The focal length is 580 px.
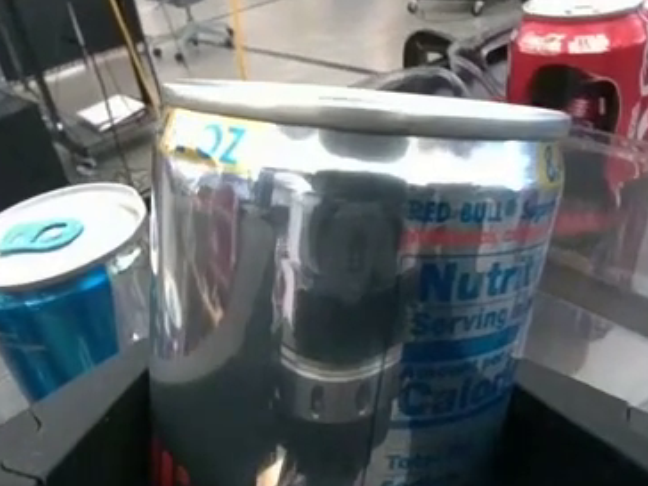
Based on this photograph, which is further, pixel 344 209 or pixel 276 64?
pixel 276 64

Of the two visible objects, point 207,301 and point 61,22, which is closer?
point 207,301

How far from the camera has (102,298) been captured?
0.134 meters

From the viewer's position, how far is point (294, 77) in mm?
3125

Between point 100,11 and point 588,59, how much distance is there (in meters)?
2.946

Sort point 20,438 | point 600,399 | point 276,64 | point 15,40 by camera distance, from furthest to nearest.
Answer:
point 276,64 → point 15,40 → point 600,399 → point 20,438

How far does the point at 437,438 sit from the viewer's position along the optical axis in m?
0.075

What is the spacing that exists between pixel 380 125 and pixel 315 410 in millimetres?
35

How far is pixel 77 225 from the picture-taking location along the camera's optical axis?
0.485 feet

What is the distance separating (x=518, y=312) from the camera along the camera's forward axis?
7.8cm

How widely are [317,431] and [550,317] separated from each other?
0.848ft

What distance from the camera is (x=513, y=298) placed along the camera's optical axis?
7.5 centimetres

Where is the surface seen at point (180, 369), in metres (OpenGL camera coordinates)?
(-0.019, -0.017, -0.075)

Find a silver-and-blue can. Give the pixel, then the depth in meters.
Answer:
(355, 312), 0.067 meters

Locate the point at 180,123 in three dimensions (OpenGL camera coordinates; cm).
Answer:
(-1.8, 1.5, -7.2)

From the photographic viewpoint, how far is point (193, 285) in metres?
0.072

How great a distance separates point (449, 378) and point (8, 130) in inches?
92.33

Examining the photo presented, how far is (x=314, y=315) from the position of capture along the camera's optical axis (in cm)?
6.8
